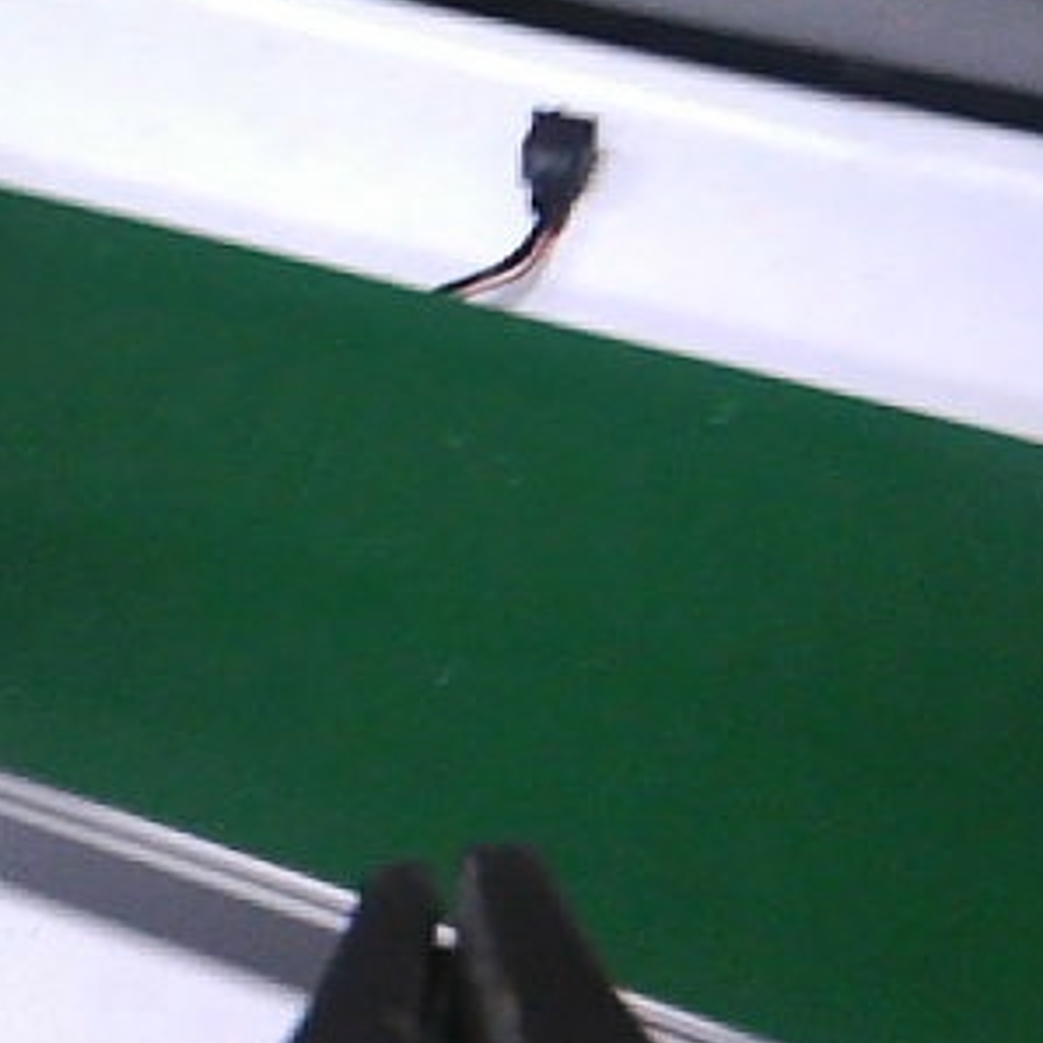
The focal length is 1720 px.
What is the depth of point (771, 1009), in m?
0.30
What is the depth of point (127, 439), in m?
0.39
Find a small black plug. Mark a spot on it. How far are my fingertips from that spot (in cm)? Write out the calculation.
Where the fingertips would meet: pixel (482, 996), depth ≈ 11.7 cm
Small black plug: pixel (561, 141), depth ≈ 51.1 cm
Ahead = object depth − fingertip depth = 51.1 − 11.7 = 39.4 cm
Right of the fingertips ≈ 3.4 cm
Down from the fingertips ≈ -14.5 cm
Total distance = √(ahead² + right² + down²) = √(39.4² + 3.4² + (-14.5)²) = 42.1 cm
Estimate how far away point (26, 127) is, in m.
0.55
